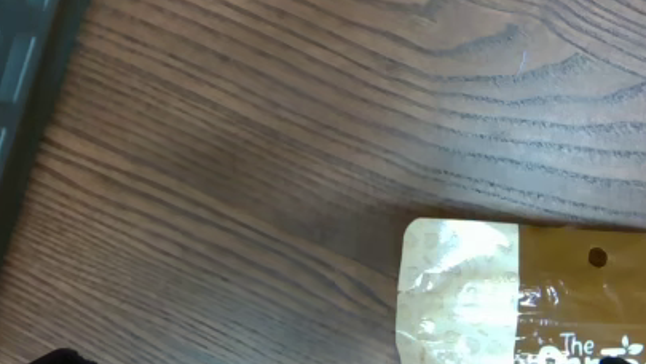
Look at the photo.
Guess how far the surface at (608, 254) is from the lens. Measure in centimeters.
Approximately 19.9cm.

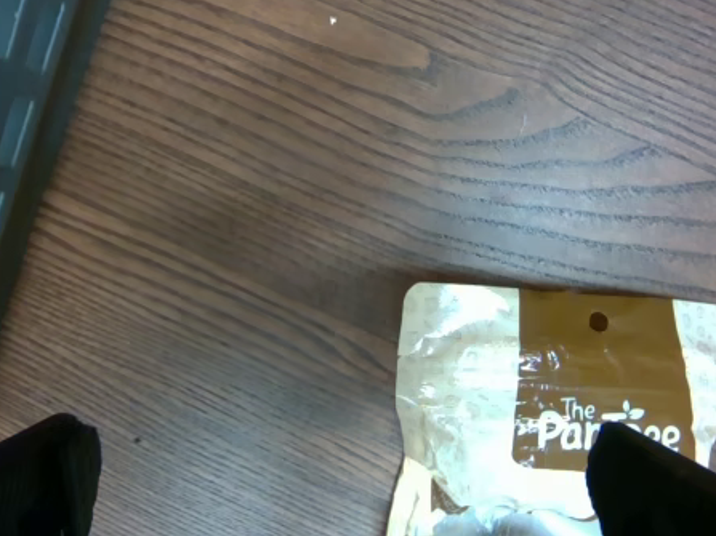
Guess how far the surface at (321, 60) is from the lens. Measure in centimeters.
Approximately 22.3cm.

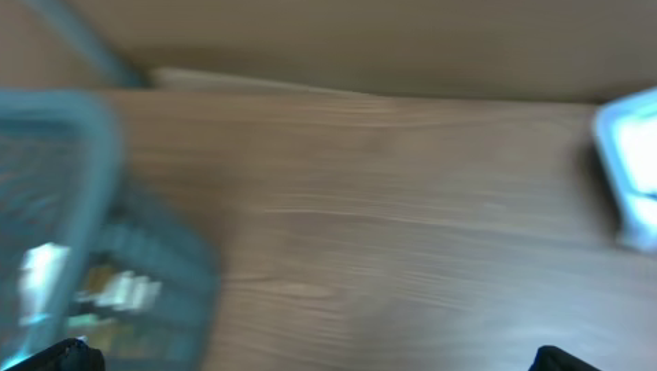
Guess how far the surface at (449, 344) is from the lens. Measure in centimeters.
Approximately 44.9cm.

